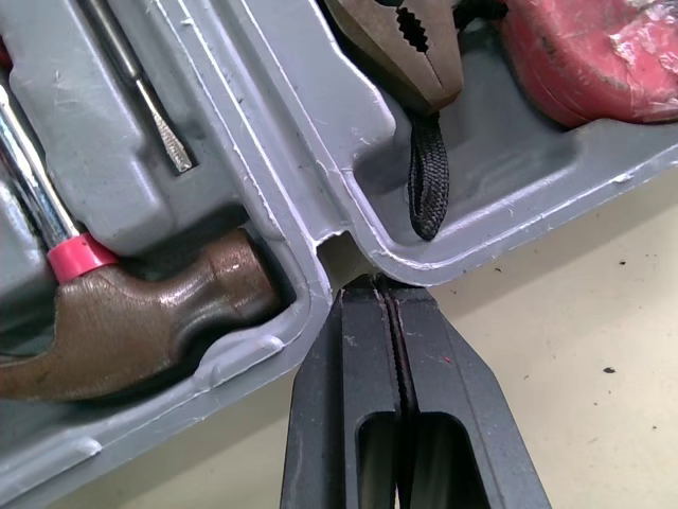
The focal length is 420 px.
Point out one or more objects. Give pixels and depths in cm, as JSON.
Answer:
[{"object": "hammer", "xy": [139, 329], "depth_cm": 9.1}, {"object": "red tape measure", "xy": [592, 48], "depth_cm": 8.1}]

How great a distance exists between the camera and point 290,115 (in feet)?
0.286

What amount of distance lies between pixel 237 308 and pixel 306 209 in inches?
1.05

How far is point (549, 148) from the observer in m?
0.089

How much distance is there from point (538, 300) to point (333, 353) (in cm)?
5.7

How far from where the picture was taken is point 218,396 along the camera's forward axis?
0.086m

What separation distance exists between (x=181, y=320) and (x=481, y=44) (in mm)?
93

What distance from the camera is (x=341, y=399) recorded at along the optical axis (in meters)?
0.061

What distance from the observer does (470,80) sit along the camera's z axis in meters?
0.094

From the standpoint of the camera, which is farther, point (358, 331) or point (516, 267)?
point (516, 267)

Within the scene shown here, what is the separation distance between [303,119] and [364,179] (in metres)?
0.018

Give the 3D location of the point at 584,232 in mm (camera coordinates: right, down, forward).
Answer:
(59, -6, 99)

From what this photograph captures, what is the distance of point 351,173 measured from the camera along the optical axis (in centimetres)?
8.8

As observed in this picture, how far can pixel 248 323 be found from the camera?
90 mm

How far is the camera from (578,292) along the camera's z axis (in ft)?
0.326

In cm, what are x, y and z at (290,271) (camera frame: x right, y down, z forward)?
(-1.0, 0.3, 8.4)
